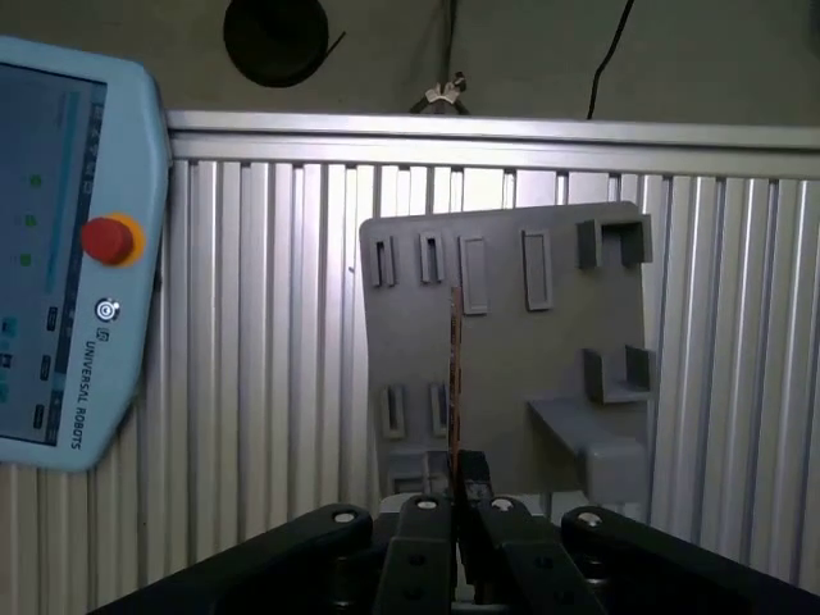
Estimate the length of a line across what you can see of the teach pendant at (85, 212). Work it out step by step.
True span ≈ 29.1 cm
Opposite edges: (85, 53), (85, 469)
Span in the image = 469 - 53 = 416 px
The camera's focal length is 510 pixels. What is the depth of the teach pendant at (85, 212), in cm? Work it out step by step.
Depth = focal length · true span / span in the image = 510 · 29.1 / 416 = 35.7 cm
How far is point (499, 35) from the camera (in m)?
1.17
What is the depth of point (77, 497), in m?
0.40
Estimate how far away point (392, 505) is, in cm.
13.2
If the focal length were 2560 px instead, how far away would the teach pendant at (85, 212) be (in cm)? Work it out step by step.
Depth = focal length · true span / span in the image = 2560 · 29.1 / 416 = 179.1 cm
